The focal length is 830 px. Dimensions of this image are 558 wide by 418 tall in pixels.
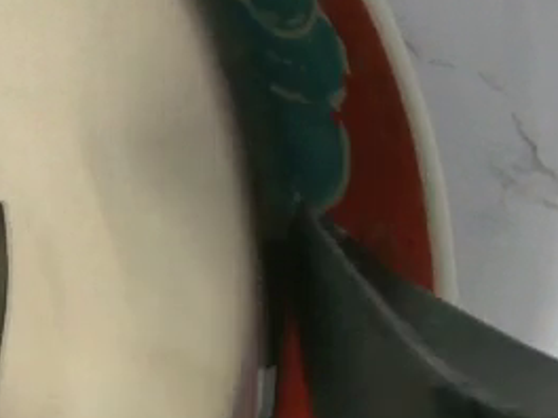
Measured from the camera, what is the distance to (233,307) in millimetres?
168

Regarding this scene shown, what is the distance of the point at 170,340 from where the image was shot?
0.185m

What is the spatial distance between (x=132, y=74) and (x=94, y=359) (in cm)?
7.4

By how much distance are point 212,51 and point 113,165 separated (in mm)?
50

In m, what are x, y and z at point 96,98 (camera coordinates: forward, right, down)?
(0.184, -0.042, -0.025)

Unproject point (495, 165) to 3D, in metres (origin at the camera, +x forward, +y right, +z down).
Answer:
(0.172, 0.042, -0.009)

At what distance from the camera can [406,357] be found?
0.086m

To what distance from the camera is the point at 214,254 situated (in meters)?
0.169

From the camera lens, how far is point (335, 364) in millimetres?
117

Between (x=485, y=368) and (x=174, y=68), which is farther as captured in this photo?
(x=174, y=68)

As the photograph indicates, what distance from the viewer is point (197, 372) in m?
0.180

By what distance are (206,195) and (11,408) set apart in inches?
4.11

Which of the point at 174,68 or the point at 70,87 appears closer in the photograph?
the point at 174,68

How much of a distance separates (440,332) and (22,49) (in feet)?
0.462

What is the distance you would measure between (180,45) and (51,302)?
0.284 ft

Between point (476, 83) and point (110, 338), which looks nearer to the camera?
point (476, 83)

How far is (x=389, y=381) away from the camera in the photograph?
9.2 cm

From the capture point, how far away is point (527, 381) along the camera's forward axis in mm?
79

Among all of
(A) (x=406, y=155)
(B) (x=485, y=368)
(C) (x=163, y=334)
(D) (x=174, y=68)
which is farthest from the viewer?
(C) (x=163, y=334)

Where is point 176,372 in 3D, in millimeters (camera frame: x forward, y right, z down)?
(185, -23, 36)

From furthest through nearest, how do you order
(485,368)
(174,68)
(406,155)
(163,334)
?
(163,334)
(174,68)
(406,155)
(485,368)

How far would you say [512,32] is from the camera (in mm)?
164
